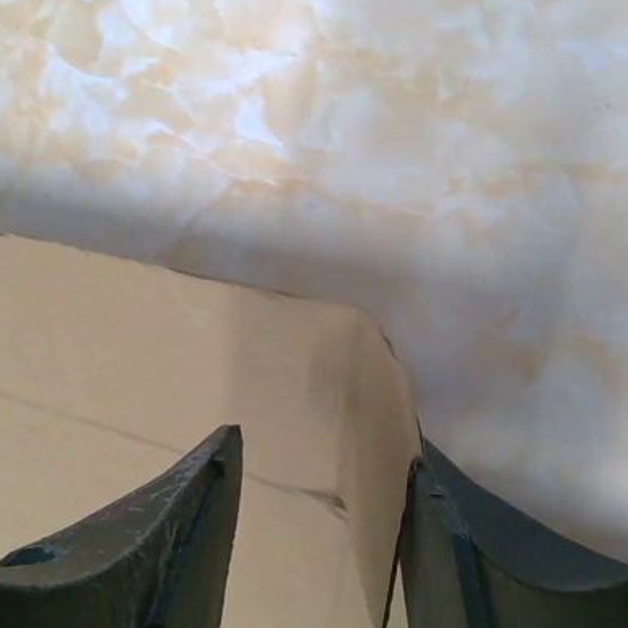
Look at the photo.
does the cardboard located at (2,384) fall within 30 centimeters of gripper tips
Yes.
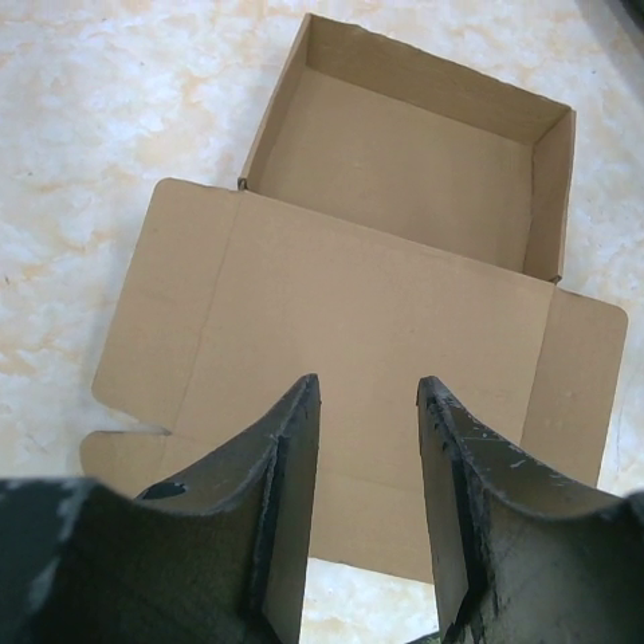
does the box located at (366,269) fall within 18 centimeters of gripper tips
No.
